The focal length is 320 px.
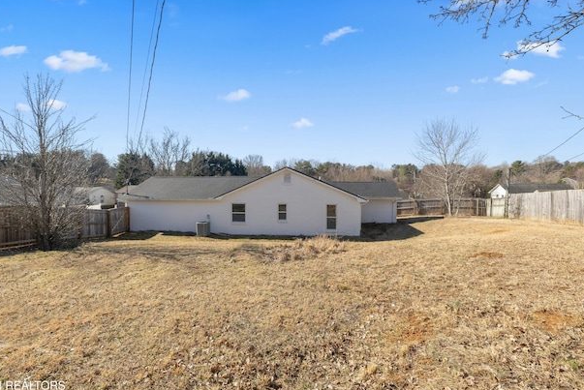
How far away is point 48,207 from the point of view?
39.4ft

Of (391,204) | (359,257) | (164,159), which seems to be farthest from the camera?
(164,159)

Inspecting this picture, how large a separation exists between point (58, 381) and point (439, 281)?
651 cm

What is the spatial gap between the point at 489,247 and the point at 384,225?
551 inches

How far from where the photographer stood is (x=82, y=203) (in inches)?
522

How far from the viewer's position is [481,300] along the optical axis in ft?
17.8

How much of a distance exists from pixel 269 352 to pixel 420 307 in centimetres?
270

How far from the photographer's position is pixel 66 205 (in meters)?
12.3

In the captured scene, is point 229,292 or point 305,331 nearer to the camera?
point 305,331

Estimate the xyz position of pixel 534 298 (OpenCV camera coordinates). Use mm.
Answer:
(3955, 1698, 5269)

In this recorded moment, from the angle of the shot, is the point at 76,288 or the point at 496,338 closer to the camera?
the point at 496,338

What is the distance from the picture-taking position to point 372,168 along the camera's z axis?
6174 centimetres

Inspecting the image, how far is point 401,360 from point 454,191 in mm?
30202

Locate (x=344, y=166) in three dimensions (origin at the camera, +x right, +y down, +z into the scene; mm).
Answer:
(10053, -5351, 61794)

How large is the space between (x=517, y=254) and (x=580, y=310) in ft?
13.2

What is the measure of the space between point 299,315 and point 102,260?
7.55 m

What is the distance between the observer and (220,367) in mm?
4013

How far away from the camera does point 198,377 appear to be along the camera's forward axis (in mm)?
3817

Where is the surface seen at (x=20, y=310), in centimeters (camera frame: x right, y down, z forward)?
(-525, 224, 611)

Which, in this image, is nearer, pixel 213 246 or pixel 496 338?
pixel 496 338

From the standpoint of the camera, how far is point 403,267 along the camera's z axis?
25.8 ft

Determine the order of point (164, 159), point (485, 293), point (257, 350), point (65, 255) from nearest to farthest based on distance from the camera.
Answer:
point (257, 350) < point (485, 293) < point (65, 255) < point (164, 159)

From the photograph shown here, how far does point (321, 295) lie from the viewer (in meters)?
6.24
